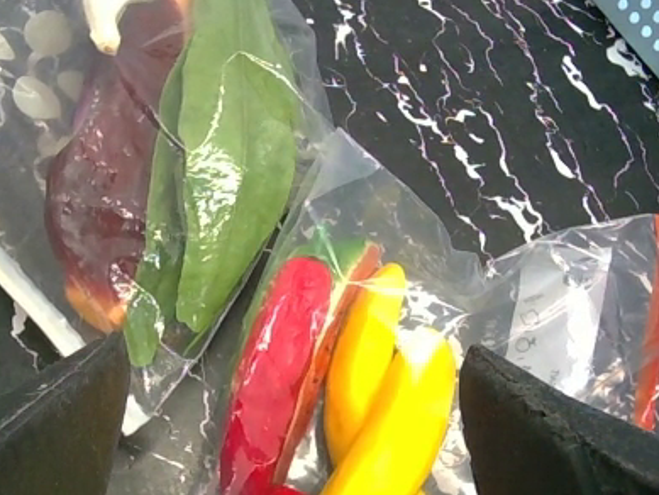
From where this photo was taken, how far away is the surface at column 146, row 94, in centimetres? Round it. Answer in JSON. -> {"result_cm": 34}
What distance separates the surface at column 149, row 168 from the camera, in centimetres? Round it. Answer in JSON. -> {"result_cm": 33}
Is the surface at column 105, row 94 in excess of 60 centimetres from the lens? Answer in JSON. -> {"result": false}
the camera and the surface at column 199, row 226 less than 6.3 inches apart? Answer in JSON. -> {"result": false}
